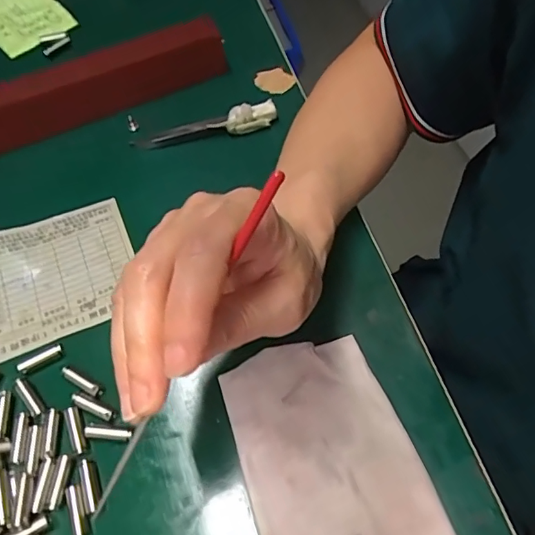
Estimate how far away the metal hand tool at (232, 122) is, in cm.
36.3
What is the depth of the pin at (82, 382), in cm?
27.1
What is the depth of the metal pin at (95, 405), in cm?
26.4
